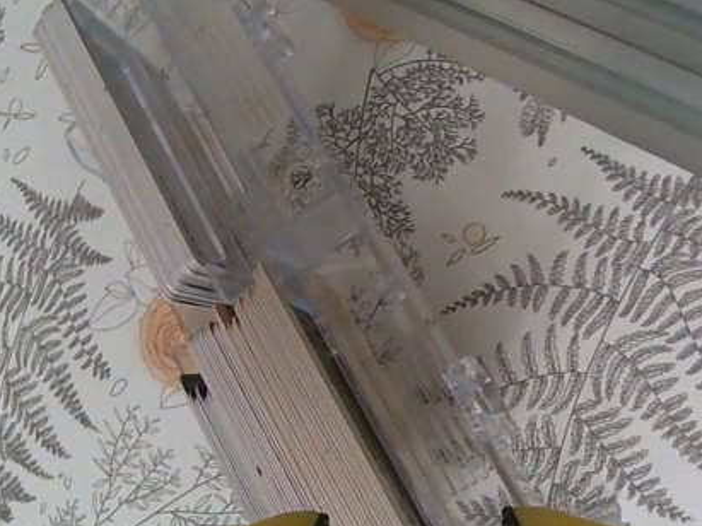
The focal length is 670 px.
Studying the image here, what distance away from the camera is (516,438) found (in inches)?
8.19

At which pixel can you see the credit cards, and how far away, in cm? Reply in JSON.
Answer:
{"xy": [257, 405], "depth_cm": 13.9}

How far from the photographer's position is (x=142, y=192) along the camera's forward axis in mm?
168

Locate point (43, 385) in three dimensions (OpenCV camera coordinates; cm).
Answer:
(-12.5, 5.0, 28.0)

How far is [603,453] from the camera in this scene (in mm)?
198

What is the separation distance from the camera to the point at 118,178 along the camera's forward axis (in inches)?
6.73

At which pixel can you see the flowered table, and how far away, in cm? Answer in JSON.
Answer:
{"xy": [677, 320], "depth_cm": 19.2}

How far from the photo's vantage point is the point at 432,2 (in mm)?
225

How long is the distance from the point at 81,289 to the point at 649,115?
22.0cm

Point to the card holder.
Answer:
[265,134]

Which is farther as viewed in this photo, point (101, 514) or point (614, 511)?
point (101, 514)

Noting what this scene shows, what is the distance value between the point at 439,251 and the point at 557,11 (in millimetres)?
85

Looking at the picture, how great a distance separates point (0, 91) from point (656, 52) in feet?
0.85

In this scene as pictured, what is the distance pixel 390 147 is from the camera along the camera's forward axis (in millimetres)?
229

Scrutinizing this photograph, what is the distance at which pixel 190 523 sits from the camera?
0.826 feet

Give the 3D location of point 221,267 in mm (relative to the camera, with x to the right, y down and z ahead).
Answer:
(-32, 1, 169)

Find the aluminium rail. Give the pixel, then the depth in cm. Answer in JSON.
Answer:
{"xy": [624, 64], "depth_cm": 20.1}

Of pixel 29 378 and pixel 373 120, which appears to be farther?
pixel 29 378

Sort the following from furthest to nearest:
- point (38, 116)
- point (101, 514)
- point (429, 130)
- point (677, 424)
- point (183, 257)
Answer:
point (38, 116)
point (101, 514)
point (429, 130)
point (677, 424)
point (183, 257)

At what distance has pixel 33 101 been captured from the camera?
0.29 meters

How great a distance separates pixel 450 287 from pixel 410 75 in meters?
0.07
